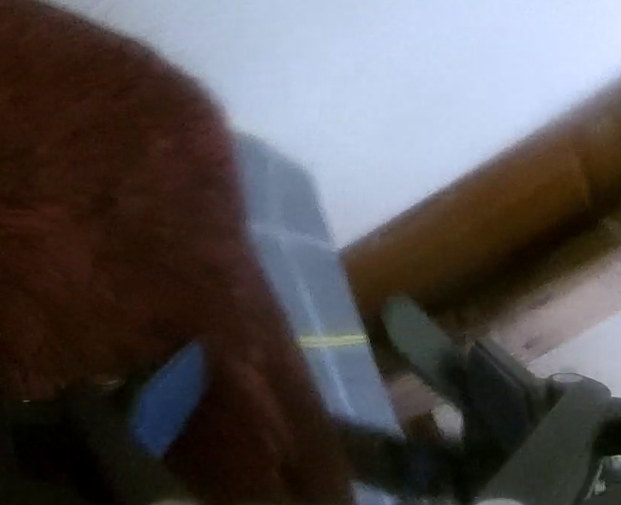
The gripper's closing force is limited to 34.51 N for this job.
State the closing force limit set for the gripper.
34.51 N
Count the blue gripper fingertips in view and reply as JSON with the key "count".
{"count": 1}
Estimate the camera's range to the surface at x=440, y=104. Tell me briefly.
Approximately 63.1 centimetres.
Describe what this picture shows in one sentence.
A blurry close-up shows a dark reddish-brown fuzzy item beside a grey-blue checked fabric with a yellow stripe, with a brown wooden-looking beam behind them and gripper fingers at the bottom.
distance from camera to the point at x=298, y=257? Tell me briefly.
Approximately 51.5 centimetres.
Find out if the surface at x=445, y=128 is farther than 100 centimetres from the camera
No.
